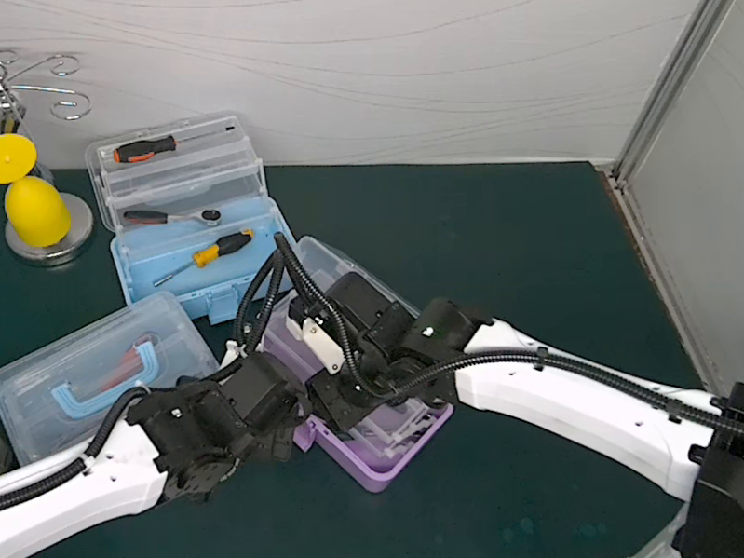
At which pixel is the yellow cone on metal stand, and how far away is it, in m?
(43, 223), 0.964 m
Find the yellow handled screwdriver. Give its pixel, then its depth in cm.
(224, 245), 109.0 cm
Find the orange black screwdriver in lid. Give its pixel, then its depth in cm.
(130, 153), 104.1 cm
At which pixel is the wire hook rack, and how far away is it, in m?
(8, 89), 0.918 m
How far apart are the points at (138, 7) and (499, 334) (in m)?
0.72
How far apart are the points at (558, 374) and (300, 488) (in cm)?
45.8
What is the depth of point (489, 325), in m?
0.57
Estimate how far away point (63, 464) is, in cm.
49.9
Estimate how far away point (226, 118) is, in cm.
112.7
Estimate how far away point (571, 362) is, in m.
0.52
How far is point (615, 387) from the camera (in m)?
0.50
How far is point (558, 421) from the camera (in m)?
0.52
